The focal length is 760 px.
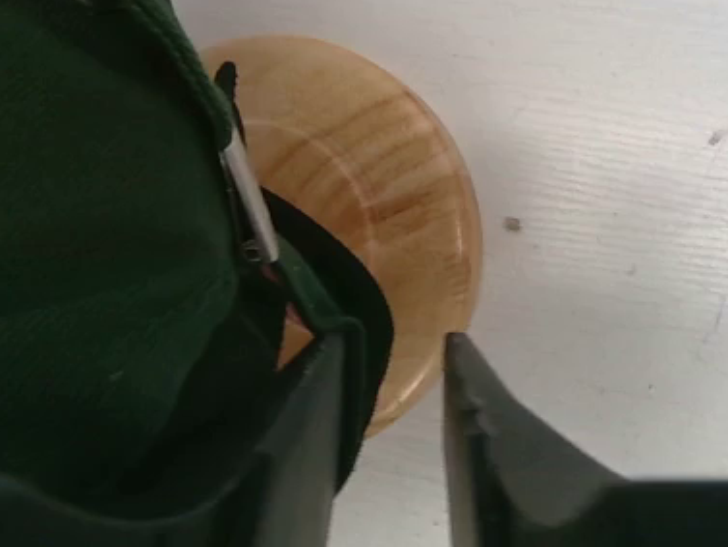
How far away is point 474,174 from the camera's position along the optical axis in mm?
270

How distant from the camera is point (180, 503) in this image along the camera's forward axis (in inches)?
2.77

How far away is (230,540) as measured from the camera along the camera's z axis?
0.222 feet

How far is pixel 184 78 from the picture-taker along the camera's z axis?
0.11m

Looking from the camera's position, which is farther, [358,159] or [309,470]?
[358,159]

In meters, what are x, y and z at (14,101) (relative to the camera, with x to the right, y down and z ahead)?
(-0.040, -0.020, 0.089)

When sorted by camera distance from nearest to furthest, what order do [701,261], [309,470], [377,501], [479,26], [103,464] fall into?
[103,464] → [309,470] → [701,261] → [479,26] → [377,501]

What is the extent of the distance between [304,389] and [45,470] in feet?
0.13

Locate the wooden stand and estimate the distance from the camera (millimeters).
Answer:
[375, 190], 260 millimeters

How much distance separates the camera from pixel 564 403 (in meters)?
0.26

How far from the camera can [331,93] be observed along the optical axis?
0.27 meters

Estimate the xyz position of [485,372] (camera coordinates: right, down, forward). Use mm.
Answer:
(19, 15, 118)

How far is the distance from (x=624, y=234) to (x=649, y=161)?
0.086 ft

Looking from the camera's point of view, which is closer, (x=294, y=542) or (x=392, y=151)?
(x=294, y=542)

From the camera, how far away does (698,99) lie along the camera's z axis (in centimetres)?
24.3

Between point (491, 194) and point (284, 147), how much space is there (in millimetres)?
75

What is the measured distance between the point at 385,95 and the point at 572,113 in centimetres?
6.5

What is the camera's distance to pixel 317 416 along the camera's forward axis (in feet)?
0.38
